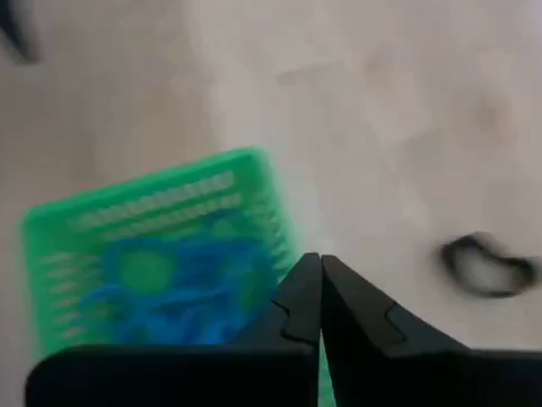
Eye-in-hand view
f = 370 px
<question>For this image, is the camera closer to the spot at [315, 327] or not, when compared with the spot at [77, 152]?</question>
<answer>Yep</answer>
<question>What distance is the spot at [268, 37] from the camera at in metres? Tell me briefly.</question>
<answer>Looks like 0.244 metres.</answer>
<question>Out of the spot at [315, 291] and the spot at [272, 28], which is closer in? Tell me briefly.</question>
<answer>The spot at [315, 291] sits closer.</answer>
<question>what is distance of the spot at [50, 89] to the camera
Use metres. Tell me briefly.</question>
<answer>0.237 metres from the camera.</answer>
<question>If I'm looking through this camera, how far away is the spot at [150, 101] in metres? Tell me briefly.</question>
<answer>About 0.235 metres from the camera.</answer>
